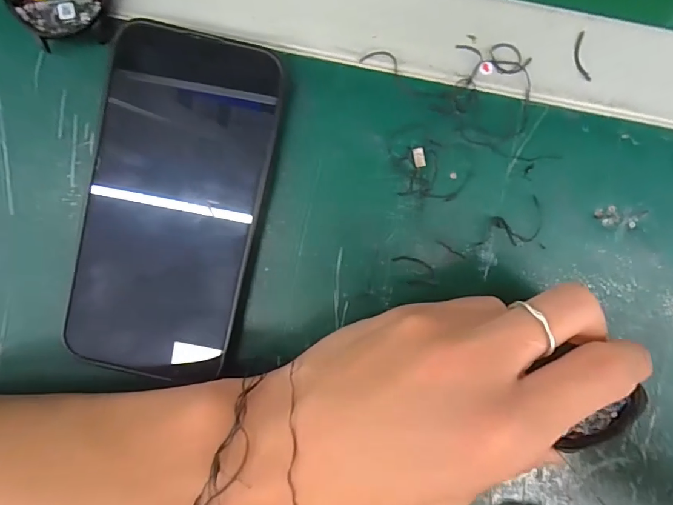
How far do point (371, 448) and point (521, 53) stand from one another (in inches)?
6.67

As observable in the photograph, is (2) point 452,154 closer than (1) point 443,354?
No

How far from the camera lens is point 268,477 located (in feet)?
0.472

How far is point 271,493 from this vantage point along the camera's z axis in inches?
5.67

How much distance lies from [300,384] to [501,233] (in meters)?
0.110

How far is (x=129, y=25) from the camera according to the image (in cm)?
16.1

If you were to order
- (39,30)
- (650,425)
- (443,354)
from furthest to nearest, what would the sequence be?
(650,425) → (39,30) → (443,354)

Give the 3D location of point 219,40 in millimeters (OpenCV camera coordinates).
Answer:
(-48, -87, 165)

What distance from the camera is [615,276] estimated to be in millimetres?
191

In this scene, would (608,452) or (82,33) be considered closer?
(82,33)

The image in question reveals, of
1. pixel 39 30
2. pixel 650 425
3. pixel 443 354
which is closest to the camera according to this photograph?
pixel 443 354

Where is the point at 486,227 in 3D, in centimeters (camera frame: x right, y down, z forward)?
(6.7, -1.2, 18.8)

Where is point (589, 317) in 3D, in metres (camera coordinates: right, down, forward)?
(0.087, 0.022, 0.146)

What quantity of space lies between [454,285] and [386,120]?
0.080 metres

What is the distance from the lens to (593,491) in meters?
0.203

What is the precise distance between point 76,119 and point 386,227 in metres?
0.147

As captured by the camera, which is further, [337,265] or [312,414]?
[337,265]

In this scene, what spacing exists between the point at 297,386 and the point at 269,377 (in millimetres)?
15

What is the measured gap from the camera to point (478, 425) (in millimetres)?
126

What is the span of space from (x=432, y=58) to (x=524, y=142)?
55 mm

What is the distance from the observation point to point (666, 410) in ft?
0.649

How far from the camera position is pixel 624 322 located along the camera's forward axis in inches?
7.62

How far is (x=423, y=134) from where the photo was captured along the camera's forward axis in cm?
18.2
